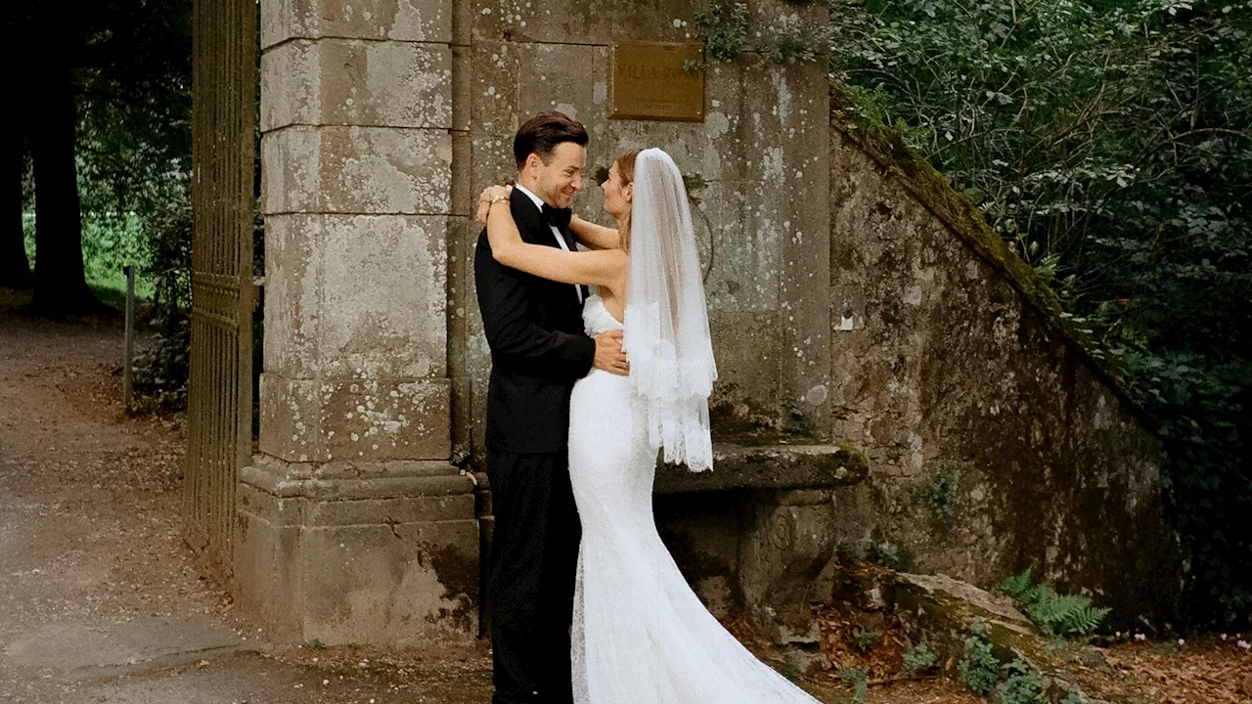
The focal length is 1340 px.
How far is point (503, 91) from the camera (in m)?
5.309
